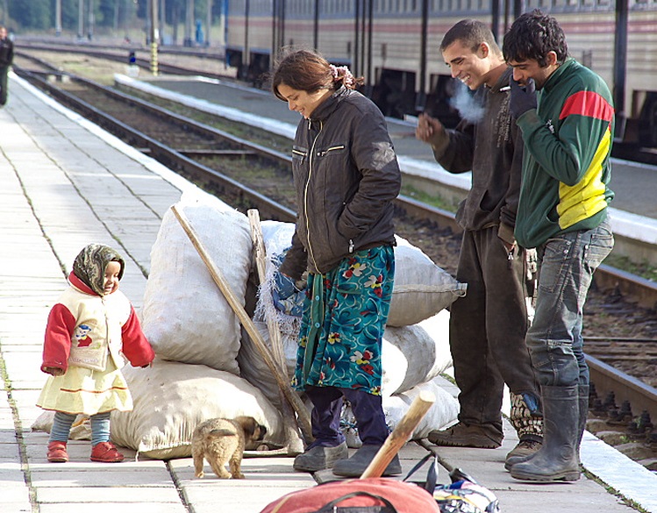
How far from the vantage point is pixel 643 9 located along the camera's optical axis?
26812 mm

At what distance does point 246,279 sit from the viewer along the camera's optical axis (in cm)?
881

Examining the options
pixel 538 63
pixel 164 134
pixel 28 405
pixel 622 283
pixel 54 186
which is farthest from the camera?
pixel 164 134

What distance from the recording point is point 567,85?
728cm

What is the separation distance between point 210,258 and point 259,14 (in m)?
57.5

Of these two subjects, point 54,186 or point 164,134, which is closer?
point 54,186

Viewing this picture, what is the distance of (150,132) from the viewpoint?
4372 centimetres

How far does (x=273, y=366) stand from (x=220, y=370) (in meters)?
0.27

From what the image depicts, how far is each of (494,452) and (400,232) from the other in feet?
45.9

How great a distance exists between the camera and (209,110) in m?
51.2

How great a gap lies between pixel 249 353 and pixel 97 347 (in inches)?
43.1

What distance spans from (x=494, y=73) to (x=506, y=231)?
59cm

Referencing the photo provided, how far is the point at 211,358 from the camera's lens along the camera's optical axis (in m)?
8.34

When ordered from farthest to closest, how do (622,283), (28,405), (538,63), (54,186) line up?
1. (54,186)
2. (622,283)
3. (28,405)
4. (538,63)

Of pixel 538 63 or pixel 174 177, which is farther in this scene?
pixel 174 177

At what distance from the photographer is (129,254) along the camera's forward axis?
16.3 meters

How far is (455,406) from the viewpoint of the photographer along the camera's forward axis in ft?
29.9

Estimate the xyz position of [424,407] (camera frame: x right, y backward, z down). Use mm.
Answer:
(205, -4695, 321)

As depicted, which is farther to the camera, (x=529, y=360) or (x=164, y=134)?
(x=164, y=134)

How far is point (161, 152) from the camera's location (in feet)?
119

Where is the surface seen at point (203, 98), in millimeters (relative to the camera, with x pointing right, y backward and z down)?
(-3286, -58187, -4166)

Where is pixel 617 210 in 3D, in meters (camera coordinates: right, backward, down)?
(2.74, -20.95, -0.43)

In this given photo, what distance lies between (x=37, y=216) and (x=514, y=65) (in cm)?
1277
